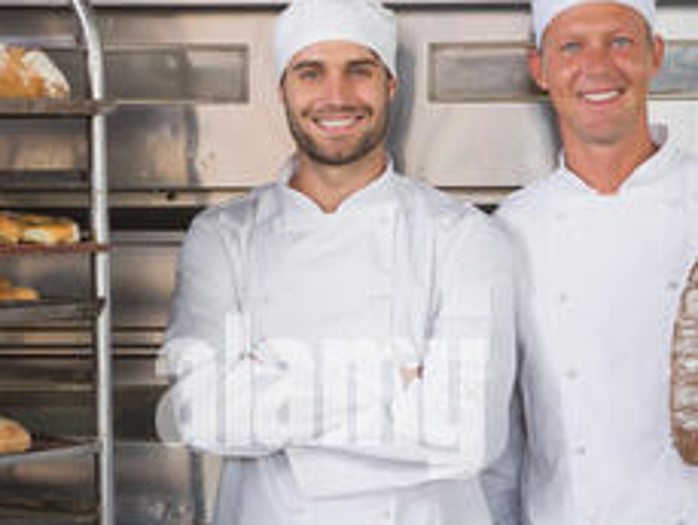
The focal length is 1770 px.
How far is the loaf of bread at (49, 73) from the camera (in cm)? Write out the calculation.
Opposite edges: (32, 50), (59, 97)
True span: about 8.1 cm
Span in the image = sqrt((59 - 32)^2 + (97 - 50)^2) = 54 px
Depth = focal length * true span / span in the image = 1770 * 8.1 / 54 = 265.5 cm
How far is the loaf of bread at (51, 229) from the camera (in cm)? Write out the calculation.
Opposite edges: (21, 229), (81, 234)
True span: about 8.7 cm
Span in the image = sqrt((81 - 21)^2 + (234 - 229)^2) = 60 px
Depth = focal length * true span / span in the image = 1770 * 8.7 / 60 = 256.6 cm
